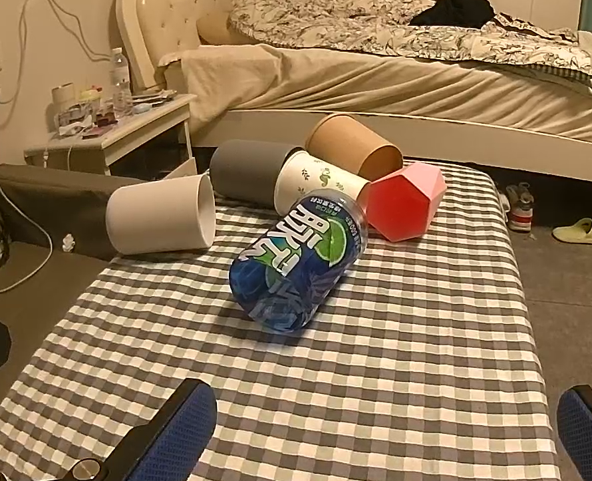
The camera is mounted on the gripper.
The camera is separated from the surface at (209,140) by 1.47 m.
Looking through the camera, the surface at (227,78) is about 1.37 m away.
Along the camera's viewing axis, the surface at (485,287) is 0.31 m out.
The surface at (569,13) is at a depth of 1.94 m.
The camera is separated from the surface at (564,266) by 1.12 m.
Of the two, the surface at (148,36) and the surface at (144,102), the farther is the surface at (148,36).
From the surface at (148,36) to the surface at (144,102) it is 0.41 m.
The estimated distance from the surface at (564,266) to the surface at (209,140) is 1.32 m.
